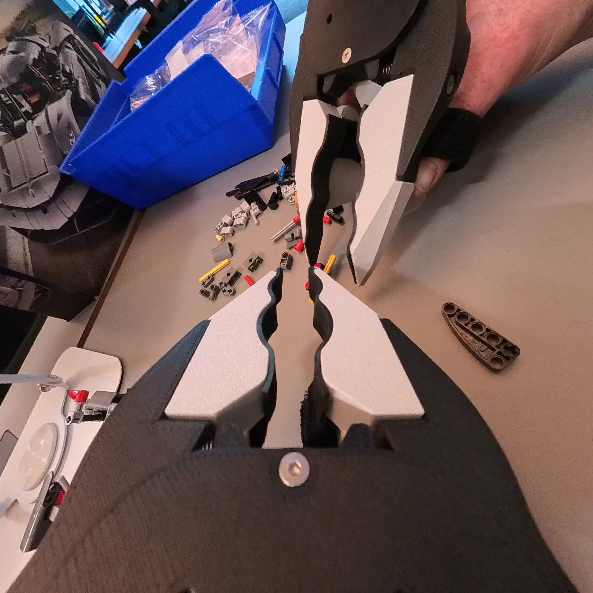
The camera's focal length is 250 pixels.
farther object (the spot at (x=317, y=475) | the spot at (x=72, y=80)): The spot at (x=72, y=80).
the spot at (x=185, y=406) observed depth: 6.5 cm.
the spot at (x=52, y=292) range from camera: 33.3 cm.
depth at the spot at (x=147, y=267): 33.0 cm.
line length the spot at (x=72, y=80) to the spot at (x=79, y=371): 41.5 cm.
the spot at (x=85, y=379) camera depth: 29.2 cm.
